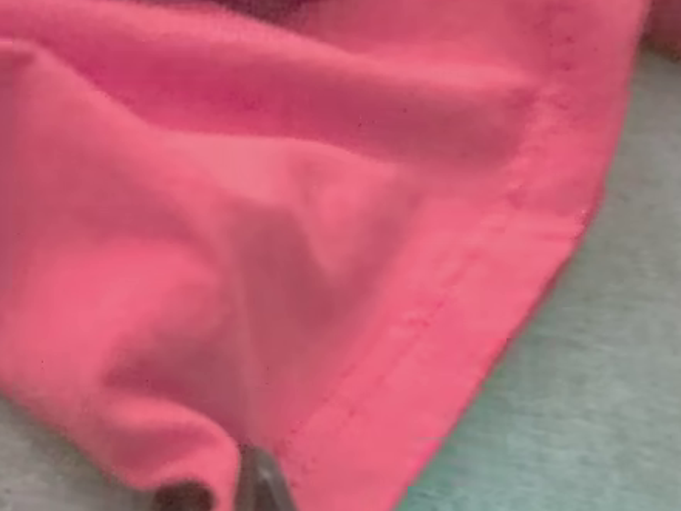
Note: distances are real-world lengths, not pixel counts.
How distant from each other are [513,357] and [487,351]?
12 mm

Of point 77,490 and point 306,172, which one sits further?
point 306,172

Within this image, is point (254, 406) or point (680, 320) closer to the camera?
point (254, 406)

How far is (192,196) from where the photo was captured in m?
0.106

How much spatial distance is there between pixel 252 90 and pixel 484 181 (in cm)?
4.5

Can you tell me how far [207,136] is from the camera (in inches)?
5.09

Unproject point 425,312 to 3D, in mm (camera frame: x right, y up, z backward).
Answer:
(14, -10, -130)

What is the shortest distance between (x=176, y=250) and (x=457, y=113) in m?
0.069

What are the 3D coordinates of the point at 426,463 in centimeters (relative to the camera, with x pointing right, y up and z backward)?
(1.3, -3.2, -11.7)

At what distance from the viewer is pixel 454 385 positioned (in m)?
0.122

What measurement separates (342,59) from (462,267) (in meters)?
0.045

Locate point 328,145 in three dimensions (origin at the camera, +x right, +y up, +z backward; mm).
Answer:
(-3, 19, -141)

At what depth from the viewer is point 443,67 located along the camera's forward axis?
15.9 cm

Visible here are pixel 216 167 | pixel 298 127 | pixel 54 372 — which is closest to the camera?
pixel 54 372

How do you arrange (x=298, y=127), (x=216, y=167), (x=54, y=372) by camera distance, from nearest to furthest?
(x=54, y=372), (x=216, y=167), (x=298, y=127)

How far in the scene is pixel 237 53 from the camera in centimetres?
14.4

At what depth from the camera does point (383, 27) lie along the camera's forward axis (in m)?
0.166

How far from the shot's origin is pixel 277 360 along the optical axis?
0.369 feet

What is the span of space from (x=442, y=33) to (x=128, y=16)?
61 millimetres

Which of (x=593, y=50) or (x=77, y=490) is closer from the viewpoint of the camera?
(x=77, y=490)

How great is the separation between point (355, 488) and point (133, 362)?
0.123 ft

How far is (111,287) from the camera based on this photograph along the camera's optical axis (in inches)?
3.96

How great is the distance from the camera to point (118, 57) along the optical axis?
0.452ft
